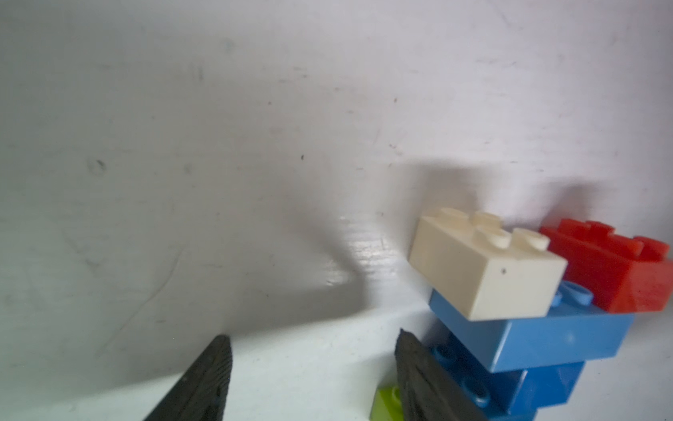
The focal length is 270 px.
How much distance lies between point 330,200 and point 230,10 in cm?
5.7

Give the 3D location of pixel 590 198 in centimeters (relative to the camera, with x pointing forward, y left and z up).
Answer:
(12.5, -11.0, 0.6)

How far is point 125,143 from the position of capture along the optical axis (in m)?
0.07

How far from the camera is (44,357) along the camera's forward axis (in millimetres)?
77

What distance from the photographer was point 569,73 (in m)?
0.10

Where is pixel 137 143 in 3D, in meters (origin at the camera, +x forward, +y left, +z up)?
(0.067, 0.053, 0.017)

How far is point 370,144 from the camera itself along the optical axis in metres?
0.09

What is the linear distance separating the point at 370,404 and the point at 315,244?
0.275 ft

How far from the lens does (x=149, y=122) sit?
0.07 meters

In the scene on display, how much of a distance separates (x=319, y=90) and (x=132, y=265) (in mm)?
74

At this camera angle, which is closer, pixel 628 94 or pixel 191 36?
pixel 191 36

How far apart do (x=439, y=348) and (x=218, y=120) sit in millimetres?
123

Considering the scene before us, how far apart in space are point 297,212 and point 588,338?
0.360 feet

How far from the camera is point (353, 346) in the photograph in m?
0.12

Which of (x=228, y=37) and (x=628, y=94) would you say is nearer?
(x=228, y=37)

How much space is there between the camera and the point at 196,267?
8.3 centimetres

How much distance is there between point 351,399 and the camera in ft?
0.41

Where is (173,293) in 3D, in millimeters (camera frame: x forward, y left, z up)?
(83, 52, -25)

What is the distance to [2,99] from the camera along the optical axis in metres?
0.06

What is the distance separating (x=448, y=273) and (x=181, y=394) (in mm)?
84
